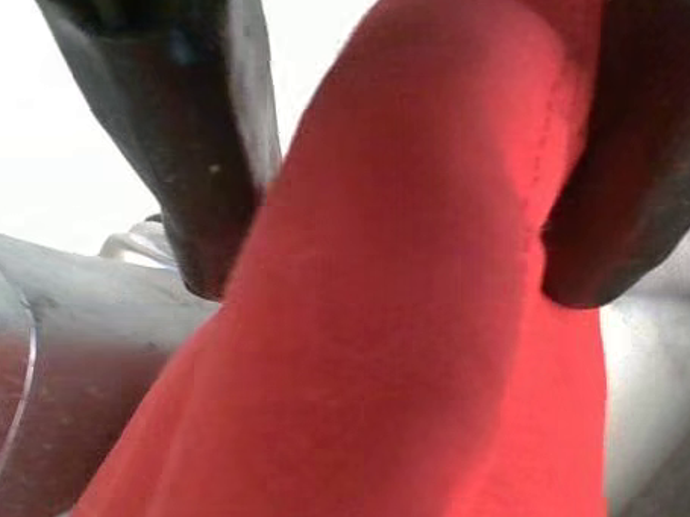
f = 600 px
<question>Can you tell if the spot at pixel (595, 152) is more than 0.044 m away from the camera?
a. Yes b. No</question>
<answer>a</answer>
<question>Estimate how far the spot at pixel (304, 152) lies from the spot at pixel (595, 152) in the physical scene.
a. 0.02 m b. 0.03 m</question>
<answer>b</answer>
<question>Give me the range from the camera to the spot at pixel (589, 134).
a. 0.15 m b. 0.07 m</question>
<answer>b</answer>
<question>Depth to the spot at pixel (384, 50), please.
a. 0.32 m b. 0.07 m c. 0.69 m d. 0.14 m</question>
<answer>b</answer>
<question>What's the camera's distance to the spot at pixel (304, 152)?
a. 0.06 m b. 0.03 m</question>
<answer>a</answer>
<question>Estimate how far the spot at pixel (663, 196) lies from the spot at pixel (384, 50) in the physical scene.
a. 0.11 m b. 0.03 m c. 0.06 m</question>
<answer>b</answer>
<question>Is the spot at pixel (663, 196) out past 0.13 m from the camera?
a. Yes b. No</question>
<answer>b</answer>
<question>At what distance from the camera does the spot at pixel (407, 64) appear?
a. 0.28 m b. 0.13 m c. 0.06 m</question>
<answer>c</answer>
